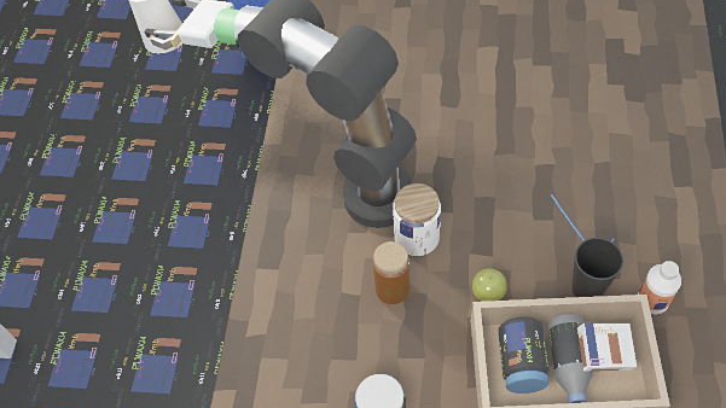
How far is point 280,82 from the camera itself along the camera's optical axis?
5.896 ft

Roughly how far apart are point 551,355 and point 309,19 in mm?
712

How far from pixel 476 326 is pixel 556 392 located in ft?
0.59

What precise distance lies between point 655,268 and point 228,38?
84.2 cm

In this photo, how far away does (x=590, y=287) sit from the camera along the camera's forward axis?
1417mm

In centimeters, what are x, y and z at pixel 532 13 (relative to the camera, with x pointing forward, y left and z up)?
(187.3, -38.1, 42.9)

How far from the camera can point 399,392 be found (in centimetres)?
129.3

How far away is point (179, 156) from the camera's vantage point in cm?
289.3

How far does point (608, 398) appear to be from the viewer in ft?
4.50

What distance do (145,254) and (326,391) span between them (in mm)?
1428

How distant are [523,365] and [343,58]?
1.865 feet

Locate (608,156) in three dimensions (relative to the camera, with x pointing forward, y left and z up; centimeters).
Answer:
(164.9, -49.3, 9.7)

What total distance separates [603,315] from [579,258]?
10.9 cm

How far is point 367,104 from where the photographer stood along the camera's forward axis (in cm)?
132.8

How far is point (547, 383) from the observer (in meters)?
1.34

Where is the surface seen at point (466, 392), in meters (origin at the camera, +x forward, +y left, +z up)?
(1.397, -0.176, -0.322)

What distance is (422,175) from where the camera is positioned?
1648 mm

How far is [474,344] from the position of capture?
1417mm
